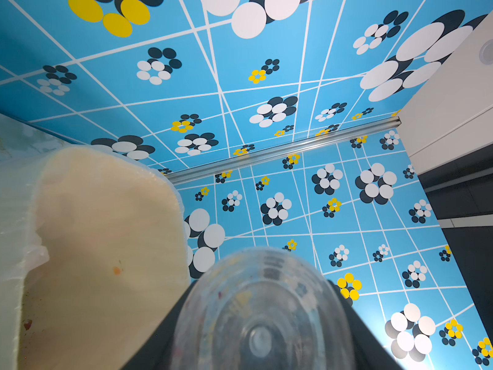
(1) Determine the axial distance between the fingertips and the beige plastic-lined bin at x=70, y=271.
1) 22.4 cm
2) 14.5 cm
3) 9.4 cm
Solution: 2
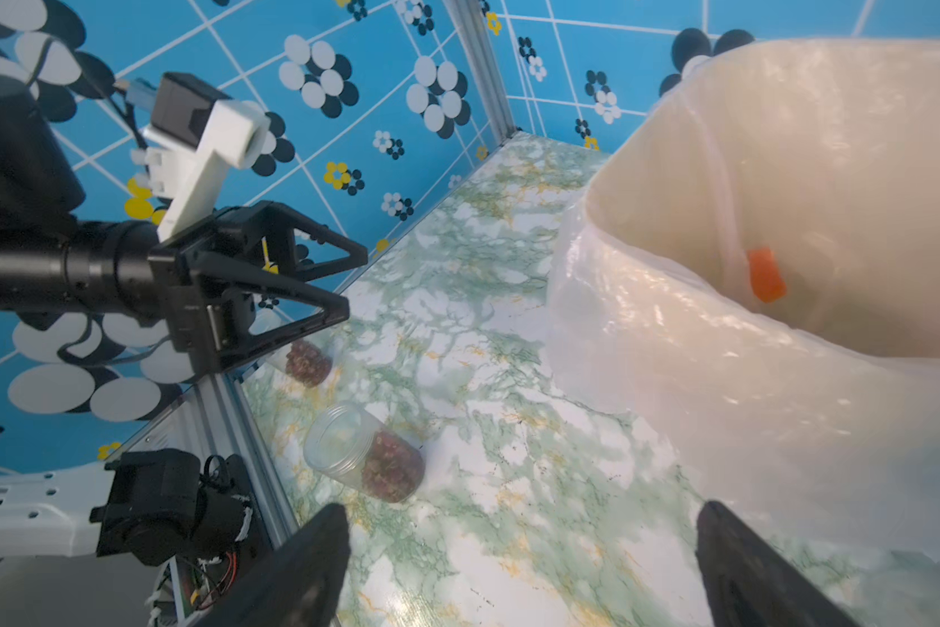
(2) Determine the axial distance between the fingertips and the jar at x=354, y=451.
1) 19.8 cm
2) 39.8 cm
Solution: 1
